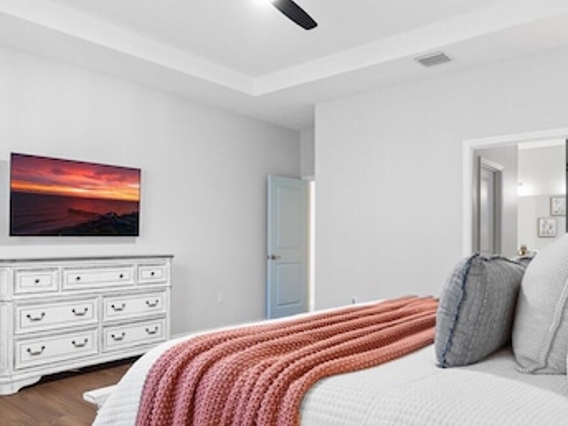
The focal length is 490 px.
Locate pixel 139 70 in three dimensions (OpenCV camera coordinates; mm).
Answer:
(-1293, -1273, 4480)

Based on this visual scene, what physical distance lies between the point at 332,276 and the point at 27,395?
9.81ft

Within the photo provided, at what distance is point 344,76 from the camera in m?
4.56

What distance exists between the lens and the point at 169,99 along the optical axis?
5.17 m

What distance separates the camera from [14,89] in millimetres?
4028

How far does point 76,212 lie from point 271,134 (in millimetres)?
2807

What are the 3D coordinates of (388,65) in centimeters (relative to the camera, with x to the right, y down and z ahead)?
(91, -127, 427)

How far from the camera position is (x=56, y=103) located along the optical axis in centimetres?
429

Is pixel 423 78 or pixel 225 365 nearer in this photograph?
pixel 225 365

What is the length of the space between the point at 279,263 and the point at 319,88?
2.34 m

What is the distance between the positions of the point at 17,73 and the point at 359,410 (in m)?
4.04

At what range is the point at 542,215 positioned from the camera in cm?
678

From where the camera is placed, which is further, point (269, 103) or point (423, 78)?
point (269, 103)

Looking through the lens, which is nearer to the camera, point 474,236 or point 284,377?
point 284,377

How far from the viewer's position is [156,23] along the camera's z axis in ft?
13.1

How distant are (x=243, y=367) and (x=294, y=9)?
7.72ft

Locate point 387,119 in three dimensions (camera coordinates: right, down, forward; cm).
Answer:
(102, -91, 483)

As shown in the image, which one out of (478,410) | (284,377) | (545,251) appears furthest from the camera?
(545,251)

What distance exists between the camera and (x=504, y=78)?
4.12 m

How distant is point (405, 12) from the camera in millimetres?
3718

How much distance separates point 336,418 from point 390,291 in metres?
3.69

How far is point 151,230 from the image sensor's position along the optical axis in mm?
4960

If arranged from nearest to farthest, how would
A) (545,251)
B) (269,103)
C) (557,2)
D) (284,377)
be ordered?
(284,377)
(545,251)
(557,2)
(269,103)
